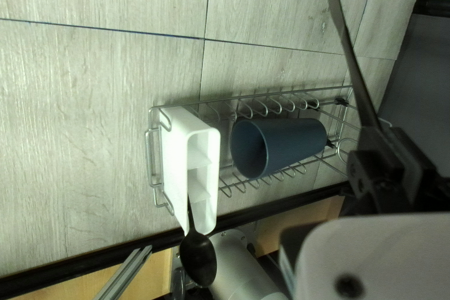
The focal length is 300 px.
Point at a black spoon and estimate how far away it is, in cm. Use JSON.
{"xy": [198, 254], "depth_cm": 34.6}
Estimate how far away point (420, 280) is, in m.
0.068
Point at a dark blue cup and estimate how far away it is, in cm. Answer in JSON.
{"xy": [275, 145], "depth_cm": 42.3}
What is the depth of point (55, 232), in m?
0.394
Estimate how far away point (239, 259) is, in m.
0.519
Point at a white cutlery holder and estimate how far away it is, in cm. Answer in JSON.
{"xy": [192, 166], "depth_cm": 35.3}
